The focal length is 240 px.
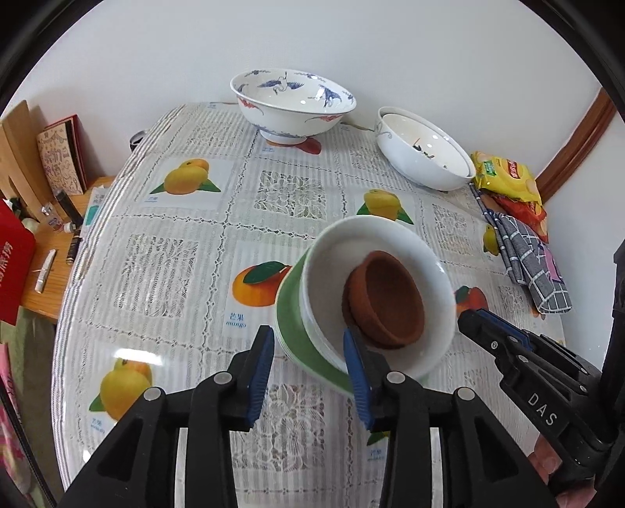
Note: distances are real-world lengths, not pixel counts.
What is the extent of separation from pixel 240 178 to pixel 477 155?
50.2 centimetres

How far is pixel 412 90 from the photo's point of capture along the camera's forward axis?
13.09 inches

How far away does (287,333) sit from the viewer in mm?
159

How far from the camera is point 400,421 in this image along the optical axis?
5.7cm

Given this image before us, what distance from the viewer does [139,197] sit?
0.220 meters

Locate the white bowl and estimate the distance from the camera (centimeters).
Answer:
[374, 242], 18.1 centimeters

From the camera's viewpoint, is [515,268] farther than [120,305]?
Yes

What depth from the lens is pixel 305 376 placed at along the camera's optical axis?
184 mm

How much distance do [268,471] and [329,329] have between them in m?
0.130

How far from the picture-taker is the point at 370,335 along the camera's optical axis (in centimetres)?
14.5

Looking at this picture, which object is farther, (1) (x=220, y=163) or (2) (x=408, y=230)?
(1) (x=220, y=163)

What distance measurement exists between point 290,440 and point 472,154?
0.619 m

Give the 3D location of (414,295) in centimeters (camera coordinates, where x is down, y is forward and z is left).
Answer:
(1.8, 17.6, -8.3)

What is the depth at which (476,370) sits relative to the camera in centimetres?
22.1

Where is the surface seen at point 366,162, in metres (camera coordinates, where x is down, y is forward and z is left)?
(-0.169, 0.338, -0.089)

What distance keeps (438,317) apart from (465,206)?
1.049ft

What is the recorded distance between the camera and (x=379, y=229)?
18.0cm

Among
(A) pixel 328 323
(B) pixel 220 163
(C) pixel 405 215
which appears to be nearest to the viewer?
(A) pixel 328 323
